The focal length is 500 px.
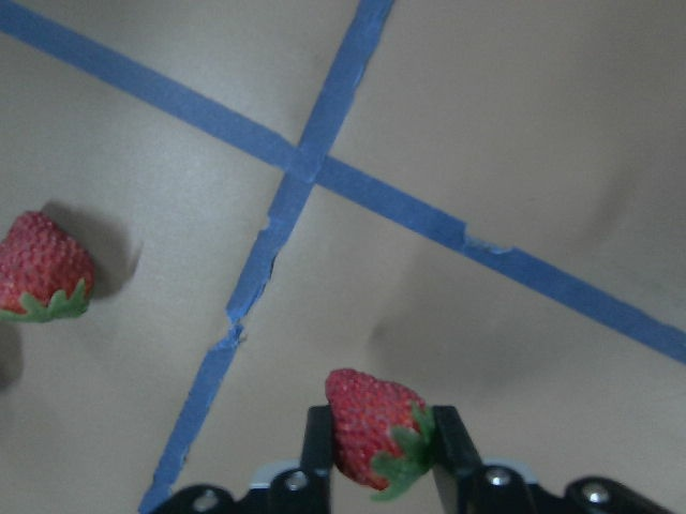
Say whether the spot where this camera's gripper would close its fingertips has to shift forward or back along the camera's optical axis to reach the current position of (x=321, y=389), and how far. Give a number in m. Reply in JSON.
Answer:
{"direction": "forward", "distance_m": 0.023}

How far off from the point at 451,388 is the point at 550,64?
10.9 cm

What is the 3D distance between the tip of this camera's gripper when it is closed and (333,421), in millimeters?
26

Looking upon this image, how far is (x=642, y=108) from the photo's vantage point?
14.0cm

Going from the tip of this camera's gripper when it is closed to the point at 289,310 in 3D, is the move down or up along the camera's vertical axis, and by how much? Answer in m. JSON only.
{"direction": "up", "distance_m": 0.040}

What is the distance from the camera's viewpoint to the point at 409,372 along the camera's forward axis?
17.7cm

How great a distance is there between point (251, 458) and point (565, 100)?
0.170m

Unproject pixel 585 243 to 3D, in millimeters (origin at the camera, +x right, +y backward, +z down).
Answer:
(75, -155, -5)

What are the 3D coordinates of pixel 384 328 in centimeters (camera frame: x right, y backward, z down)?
(1.4, -17.2, 2.4)

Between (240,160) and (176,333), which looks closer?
(240,160)

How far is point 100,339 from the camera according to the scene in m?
0.186

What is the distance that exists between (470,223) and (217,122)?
3.33 inches

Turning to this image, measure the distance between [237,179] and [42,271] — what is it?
6.6 centimetres

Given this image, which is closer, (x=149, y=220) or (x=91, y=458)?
(x=149, y=220)

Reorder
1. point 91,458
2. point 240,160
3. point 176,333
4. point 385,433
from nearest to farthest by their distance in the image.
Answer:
point 385,433 → point 240,160 → point 176,333 → point 91,458

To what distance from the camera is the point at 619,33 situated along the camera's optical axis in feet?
0.439

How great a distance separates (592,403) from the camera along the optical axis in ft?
0.570

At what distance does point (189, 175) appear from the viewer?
16.0 centimetres

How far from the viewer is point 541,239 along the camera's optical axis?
15.6cm

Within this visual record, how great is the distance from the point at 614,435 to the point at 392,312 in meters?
0.092

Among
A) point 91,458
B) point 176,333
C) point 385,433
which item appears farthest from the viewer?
point 91,458

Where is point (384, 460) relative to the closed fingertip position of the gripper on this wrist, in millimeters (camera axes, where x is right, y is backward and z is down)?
(-2, 31, -5)

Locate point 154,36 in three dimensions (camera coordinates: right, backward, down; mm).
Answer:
(-56, -146, -66)

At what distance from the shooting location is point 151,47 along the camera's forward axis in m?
0.148

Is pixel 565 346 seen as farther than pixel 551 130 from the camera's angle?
Yes

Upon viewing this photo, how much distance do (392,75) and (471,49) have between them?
2.3 cm

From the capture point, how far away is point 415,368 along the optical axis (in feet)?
0.579
